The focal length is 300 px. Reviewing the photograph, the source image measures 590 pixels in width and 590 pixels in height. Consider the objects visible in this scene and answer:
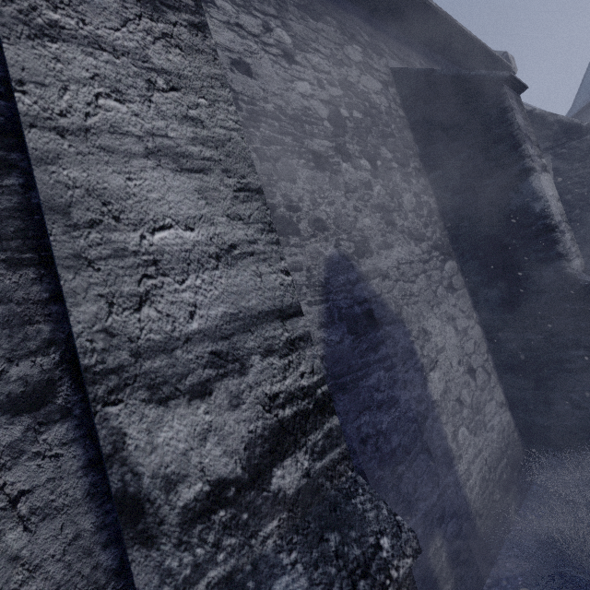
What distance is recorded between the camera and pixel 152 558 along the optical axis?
0.60m

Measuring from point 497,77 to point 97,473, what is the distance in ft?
16.5

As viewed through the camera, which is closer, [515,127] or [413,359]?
[413,359]

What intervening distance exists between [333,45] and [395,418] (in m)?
4.20

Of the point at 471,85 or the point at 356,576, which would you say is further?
the point at 471,85

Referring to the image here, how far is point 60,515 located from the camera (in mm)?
1285

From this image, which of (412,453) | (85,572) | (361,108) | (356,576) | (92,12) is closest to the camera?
(356,576)

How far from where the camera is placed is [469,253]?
13.0 ft

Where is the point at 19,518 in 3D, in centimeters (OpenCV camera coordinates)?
(-114, 92, 122)

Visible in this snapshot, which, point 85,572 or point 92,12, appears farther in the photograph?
point 85,572

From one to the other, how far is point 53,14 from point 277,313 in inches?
40.7

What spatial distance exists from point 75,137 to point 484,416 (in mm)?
4316

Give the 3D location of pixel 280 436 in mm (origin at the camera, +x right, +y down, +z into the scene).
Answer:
(-40, 395, 824)

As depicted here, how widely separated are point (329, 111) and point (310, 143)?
64 centimetres

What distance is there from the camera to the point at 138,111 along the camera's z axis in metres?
0.87

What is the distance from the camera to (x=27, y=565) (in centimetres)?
120

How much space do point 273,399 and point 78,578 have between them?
1.34 metres

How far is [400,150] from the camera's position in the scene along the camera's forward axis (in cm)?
387

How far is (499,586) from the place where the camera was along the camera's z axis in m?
2.71

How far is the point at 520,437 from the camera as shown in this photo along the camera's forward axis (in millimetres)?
3867

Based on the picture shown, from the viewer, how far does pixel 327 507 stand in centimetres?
82

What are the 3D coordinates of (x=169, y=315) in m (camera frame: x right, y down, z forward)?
(-0.32, 0.05, 0.75)

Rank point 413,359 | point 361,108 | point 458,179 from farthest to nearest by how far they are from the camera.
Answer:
point 458,179 → point 361,108 → point 413,359
